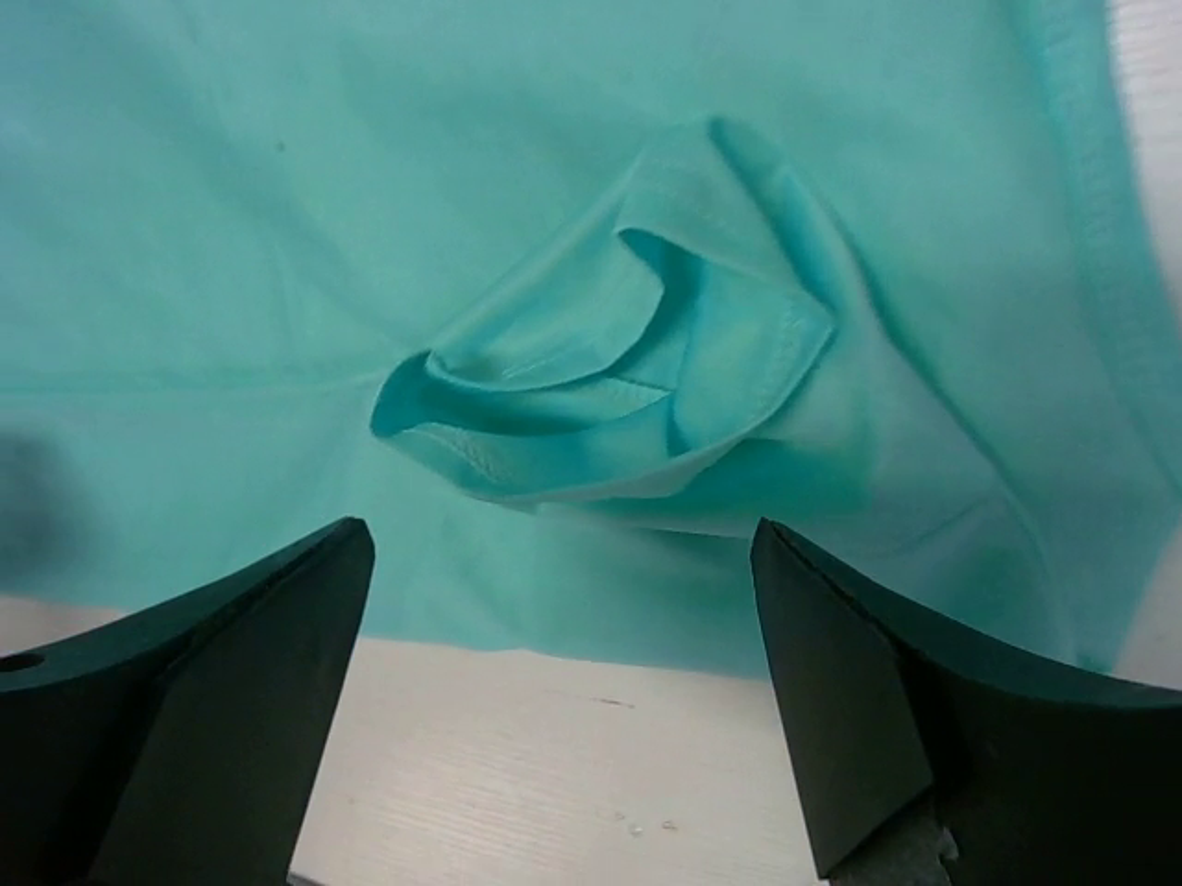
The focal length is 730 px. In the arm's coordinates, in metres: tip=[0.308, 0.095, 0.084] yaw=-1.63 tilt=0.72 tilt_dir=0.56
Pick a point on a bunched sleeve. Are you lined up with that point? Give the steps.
Bunched sleeve: pixel (630, 370)
Going straight down, the gripper lands at: (666, 454)
Error right in the picture ≈ -0.016 m
Error up in the picture ≈ 0.020 m
Picture right, in the arm's axes = (cos(yaw), sin(yaw)) = (cos(-1.63), sin(-1.63)) = (-0.059, -0.998)
Picture up, in the arm's axes = (-sin(yaw), cos(yaw)) = (0.998, -0.059)
Move = error right × picture right + error up × picture up = -0.016 × (-0.059, -0.998) + 0.020 × (0.998, -0.059) = (0.021, 0.015) m
Target = tip + move = (0.308, 0.095) + (0.021, 0.015) = (0.329, 0.110) m
Distance to move = √(0.021² + 0.015²) = 0.026 m
Lined up (within 0.02 m)? 0.026 ≥ 0.02, so no
